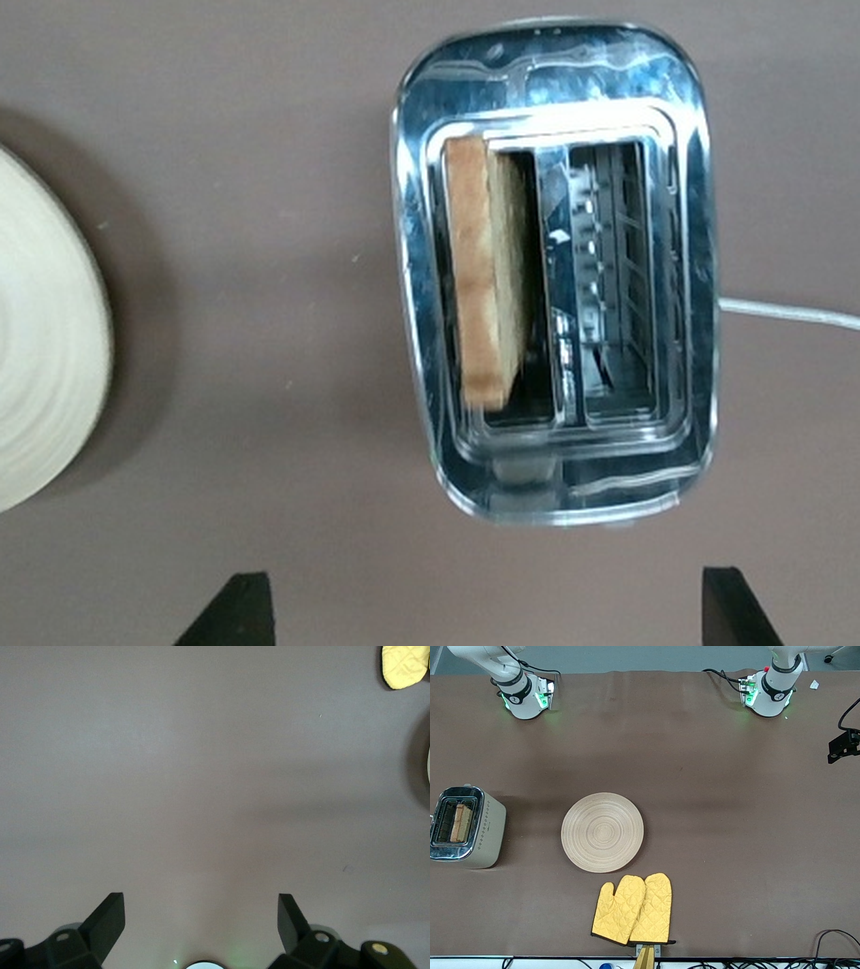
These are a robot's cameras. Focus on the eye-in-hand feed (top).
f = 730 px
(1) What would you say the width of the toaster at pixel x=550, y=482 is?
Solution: 153 mm
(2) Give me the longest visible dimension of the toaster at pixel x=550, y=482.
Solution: 248 mm
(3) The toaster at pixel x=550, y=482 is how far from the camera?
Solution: 375 mm
